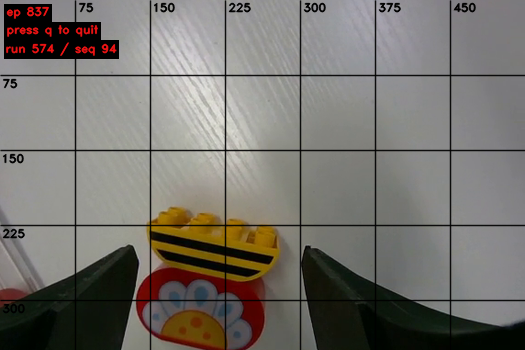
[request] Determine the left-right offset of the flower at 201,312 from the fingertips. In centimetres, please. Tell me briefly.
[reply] Should be 0.9 cm to the left.
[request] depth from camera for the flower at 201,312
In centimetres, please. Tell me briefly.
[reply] I'd estimate 17.3 cm.
